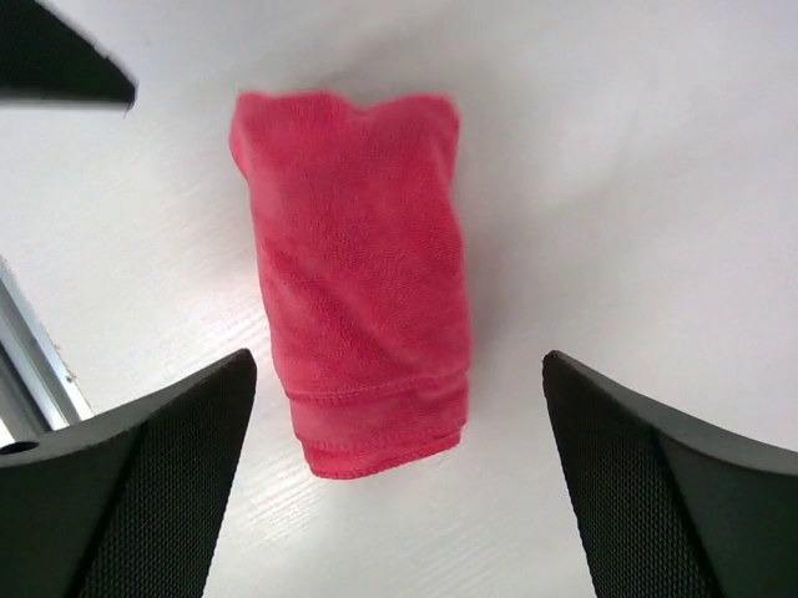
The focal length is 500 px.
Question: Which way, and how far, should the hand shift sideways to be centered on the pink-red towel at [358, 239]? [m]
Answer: For the pink-red towel at [358, 239]: 0.018 m to the left.

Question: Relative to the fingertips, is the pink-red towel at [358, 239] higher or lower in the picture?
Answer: The pink-red towel at [358, 239] is higher in the picture.

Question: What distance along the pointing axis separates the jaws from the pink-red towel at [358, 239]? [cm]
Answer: The pink-red towel at [358, 239] is 8.0 cm ahead.

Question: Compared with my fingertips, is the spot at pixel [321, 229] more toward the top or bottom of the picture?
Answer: The spot at pixel [321, 229] is nearer the top of the picture than the fingertips.

